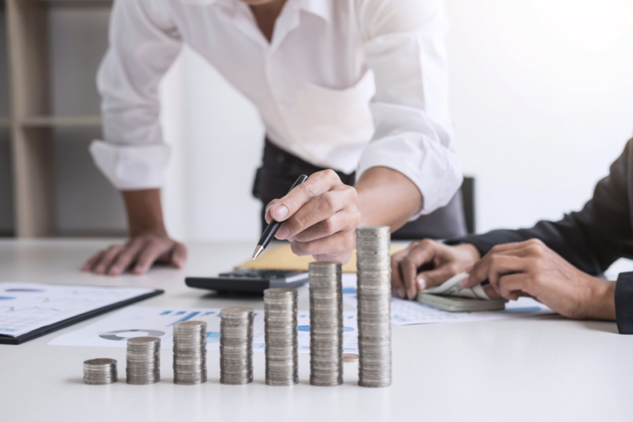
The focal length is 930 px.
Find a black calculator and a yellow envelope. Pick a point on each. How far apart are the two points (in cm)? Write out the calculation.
Black calculator: at (249, 280), depth ~ 93.3 cm
Yellow envelope: at (292, 260), depth ~ 114.3 cm
Offset across the image ~ 3.9 cm
Depth offset = 114.3 - 93.3 = 21.0 cm
Total distance = sqrt(offset across the image**2 + depth offset**2) = sqrt(3.9**2 + 21.0**2) = 21.4 cm
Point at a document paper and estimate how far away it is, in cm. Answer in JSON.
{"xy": [170, 316], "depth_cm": 85.8}
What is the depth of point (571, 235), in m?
1.04
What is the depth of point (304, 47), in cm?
120.6
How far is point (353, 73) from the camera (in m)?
1.25
